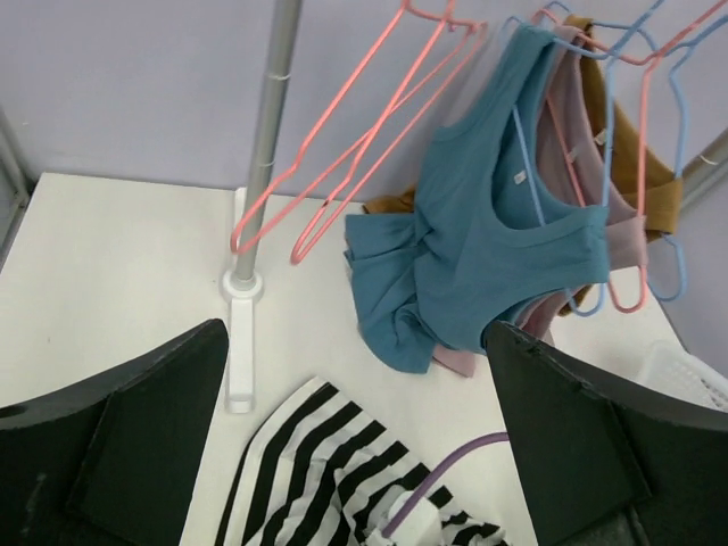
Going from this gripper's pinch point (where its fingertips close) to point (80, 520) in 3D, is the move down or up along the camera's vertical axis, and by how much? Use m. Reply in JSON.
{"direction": "down", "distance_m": 0.021}

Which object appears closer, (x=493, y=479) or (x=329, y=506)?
(x=329, y=506)

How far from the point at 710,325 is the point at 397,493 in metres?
0.797

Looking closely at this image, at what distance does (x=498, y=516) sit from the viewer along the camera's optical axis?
0.557 metres

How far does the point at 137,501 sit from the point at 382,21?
0.587 m

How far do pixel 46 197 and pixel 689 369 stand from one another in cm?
99.7

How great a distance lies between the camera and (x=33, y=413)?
0.240ft

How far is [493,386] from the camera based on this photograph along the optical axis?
66.5 cm

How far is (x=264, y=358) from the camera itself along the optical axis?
0.598 metres

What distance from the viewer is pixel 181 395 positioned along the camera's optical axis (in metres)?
0.111

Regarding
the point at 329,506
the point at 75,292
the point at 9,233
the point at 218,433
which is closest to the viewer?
the point at 329,506

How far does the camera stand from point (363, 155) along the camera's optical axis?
72.3 cm

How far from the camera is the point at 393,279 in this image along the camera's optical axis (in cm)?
70.8

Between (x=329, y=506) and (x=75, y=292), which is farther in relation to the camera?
(x=75, y=292)

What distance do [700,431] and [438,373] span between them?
60.9cm

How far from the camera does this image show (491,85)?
0.545 m

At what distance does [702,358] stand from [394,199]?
0.684 m

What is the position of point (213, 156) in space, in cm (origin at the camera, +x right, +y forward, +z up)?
(-23.8, 69.1, 18.9)

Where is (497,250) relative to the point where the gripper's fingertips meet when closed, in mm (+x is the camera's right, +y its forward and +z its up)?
(148, 342, 48)

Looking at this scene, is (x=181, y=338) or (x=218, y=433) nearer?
(x=181, y=338)

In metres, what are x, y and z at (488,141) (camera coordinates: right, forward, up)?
(0.152, 0.544, 0.167)

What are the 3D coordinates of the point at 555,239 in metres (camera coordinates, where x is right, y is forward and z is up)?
(0.172, 0.400, 0.034)

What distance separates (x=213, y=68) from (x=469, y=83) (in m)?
0.351

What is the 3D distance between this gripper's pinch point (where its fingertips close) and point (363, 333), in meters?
0.510

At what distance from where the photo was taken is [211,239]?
68.4 cm

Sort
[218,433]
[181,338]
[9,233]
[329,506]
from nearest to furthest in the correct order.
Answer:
[181,338]
[329,506]
[218,433]
[9,233]

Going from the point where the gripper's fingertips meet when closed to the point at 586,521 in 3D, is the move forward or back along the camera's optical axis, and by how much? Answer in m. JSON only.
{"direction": "back", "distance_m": 0.063}
